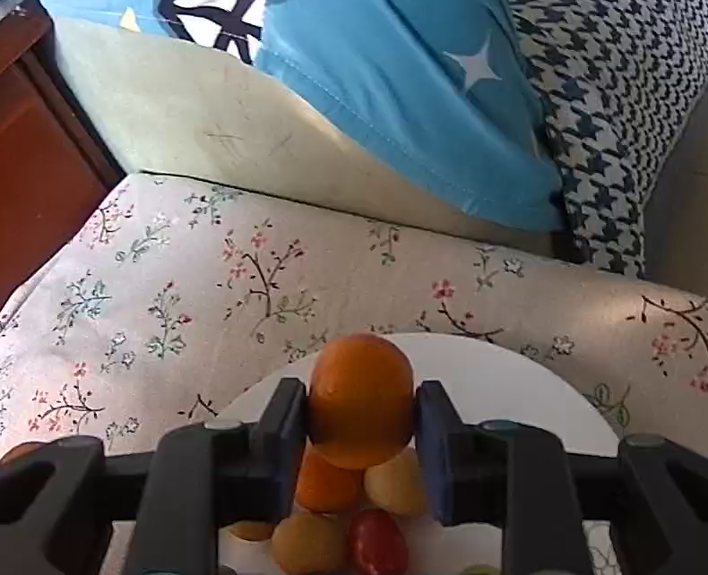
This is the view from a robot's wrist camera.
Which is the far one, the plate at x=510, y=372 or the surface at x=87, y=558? the plate at x=510, y=372
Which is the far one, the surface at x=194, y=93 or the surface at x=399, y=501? the surface at x=194, y=93
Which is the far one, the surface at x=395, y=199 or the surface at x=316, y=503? the surface at x=395, y=199
